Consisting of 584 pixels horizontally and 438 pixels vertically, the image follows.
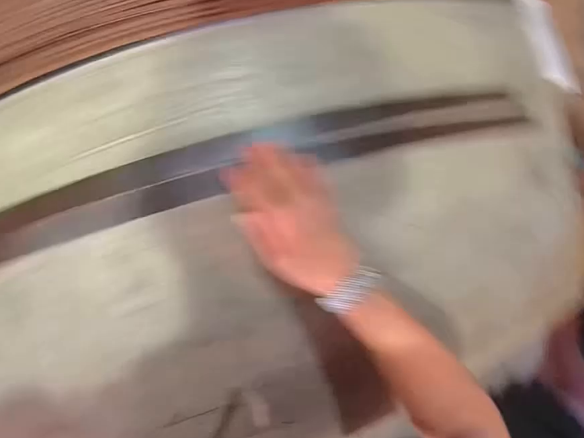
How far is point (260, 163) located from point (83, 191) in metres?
0.20

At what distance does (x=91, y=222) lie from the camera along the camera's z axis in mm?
418

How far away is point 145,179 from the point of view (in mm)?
442

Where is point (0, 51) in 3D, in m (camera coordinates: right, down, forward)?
(-0.295, -0.201, 0.343)

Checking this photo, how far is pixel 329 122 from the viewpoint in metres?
0.50

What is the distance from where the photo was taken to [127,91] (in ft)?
1.38

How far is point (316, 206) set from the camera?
18.10 inches

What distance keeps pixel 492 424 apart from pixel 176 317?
356mm

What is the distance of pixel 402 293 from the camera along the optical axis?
1.680 feet

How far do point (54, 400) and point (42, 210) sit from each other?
0.23 m

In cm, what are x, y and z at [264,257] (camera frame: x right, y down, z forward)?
(-3.0, 4.2, 44.8)

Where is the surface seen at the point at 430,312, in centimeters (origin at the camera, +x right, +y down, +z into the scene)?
(19.4, 11.6, 53.4)

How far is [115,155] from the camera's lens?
422 mm

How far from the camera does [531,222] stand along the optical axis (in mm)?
598

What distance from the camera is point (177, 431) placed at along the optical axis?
0.45 m

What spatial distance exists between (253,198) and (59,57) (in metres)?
0.27
